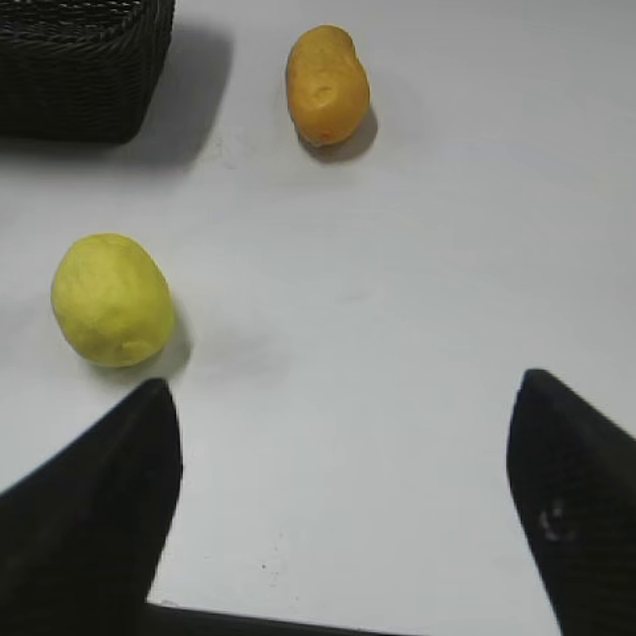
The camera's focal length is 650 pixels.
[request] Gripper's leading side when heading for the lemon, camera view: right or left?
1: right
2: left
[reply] 2
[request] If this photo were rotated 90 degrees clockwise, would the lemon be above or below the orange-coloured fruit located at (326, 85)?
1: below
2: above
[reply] 2
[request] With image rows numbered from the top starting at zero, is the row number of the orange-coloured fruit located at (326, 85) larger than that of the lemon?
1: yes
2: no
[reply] 2
